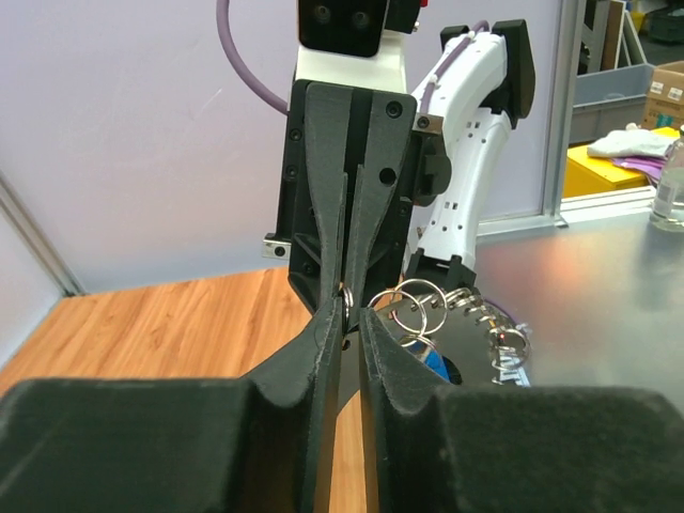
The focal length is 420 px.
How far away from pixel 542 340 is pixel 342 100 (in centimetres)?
49.2

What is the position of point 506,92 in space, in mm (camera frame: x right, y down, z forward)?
(184, -197, 486)

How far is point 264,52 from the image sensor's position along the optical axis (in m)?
0.66

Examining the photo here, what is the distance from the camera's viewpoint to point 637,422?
33 mm

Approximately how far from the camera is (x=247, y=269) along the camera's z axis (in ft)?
2.93

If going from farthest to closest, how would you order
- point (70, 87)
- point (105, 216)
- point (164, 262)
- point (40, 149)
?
point (164, 262)
point (105, 216)
point (40, 149)
point (70, 87)

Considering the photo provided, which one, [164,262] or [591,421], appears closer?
[591,421]

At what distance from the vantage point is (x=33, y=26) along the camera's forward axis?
2.084ft

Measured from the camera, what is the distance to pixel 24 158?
29.67 inches

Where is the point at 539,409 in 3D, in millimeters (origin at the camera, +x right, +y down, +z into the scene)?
(15, 12, 33)

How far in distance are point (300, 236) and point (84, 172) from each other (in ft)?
2.43

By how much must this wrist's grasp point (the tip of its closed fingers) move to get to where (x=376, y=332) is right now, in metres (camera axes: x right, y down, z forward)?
(0.008, 0.001, -0.039)

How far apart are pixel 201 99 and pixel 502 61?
19.09 inches

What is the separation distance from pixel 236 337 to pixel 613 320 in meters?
0.56

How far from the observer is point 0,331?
29.44 inches

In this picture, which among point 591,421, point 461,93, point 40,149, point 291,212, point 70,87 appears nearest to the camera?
point 591,421

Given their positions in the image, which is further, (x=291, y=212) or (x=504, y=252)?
(x=504, y=252)

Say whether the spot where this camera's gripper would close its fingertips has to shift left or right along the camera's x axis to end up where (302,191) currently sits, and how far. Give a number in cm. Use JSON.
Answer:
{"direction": "left", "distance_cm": 2.2}

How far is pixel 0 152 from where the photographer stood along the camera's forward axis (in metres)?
0.75

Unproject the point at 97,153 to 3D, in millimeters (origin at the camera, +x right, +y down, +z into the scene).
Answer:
(-455, -194, 749)

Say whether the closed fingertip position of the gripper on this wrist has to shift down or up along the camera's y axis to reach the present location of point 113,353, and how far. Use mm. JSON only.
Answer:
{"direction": "down", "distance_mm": 138}

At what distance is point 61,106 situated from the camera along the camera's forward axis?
0.70 m

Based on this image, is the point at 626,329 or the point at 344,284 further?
the point at 626,329

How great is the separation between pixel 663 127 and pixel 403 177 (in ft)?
5.10

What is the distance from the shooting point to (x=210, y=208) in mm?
813

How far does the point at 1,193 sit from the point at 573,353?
1001 millimetres

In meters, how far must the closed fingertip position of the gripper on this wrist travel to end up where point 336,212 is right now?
0.05
